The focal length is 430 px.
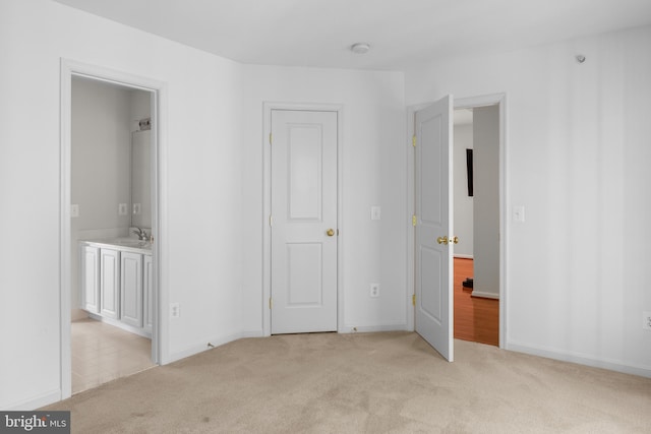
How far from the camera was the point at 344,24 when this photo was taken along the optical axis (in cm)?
301

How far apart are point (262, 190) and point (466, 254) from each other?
575cm

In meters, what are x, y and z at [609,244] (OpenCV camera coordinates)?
(2.08, 0.20, 3.17)

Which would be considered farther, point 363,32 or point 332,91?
point 332,91

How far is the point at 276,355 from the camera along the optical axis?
3.44 metres

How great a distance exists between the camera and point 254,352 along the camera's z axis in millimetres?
3518

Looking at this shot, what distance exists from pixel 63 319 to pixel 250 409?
1.27 meters

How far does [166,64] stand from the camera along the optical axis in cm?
329

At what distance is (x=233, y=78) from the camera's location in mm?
3787

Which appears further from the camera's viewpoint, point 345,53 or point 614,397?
point 345,53

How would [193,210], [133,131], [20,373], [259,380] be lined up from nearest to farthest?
[20,373] → [259,380] → [193,210] → [133,131]

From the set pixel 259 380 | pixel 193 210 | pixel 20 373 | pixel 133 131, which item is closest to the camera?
pixel 20 373

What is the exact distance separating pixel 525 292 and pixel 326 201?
185cm

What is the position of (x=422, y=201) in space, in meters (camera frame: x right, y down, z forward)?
(0.86, -0.14, 3.85)

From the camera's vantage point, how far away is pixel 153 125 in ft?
10.7

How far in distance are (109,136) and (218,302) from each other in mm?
2370

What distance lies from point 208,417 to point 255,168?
2147mm

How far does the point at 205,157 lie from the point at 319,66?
1323mm

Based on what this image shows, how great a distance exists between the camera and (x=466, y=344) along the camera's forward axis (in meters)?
3.72

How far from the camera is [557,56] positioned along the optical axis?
334cm

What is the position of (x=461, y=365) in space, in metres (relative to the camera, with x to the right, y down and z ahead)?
(1.01, 1.10, 3.22)

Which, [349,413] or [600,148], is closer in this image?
[349,413]

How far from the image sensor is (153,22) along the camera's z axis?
9.73 feet
